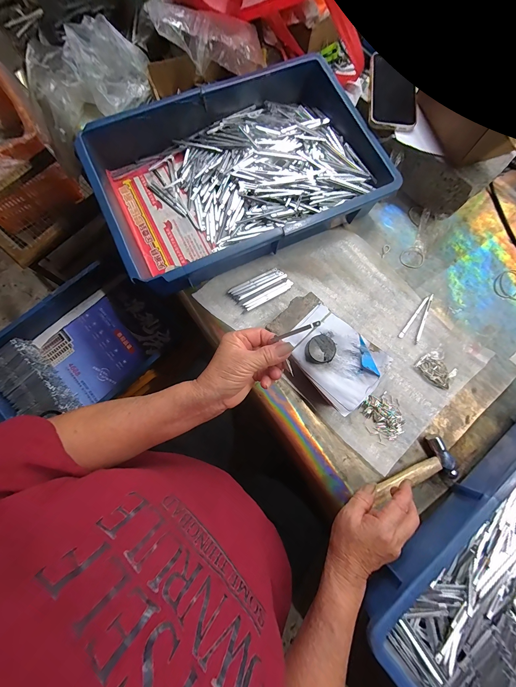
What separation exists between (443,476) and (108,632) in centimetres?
42.5

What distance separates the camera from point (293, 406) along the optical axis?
0.403m

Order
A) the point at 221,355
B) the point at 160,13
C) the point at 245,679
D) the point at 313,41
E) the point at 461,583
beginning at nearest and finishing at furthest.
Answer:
the point at 245,679
the point at 221,355
the point at 461,583
the point at 160,13
the point at 313,41

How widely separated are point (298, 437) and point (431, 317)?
29.3cm

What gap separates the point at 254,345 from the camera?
0.993ft

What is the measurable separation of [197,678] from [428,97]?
27.57 inches

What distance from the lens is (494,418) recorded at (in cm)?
40.3

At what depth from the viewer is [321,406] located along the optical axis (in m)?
0.404

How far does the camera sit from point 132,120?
0.409m

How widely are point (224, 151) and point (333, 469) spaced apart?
53.9 cm

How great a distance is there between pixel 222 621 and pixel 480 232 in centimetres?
64.0

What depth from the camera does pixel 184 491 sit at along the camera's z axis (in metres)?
0.277

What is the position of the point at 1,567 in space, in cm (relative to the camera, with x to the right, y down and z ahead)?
(-14.1, 12.4, 14.5)

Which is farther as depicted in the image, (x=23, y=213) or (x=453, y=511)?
(x=23, y=213)

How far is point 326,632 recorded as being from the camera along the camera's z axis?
273 mm

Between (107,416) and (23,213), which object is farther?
(23,213)

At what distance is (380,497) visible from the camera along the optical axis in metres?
0.360

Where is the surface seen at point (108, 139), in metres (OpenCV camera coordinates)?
(-0.232, -0.318, 0.410)

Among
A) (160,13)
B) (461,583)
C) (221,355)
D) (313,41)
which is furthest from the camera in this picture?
(313,41)

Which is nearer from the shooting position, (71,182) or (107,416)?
(107,416)

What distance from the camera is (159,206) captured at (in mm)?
450

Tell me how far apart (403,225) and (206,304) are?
373mm

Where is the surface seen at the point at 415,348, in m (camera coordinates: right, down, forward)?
(0.252, 0.008, 0.422)
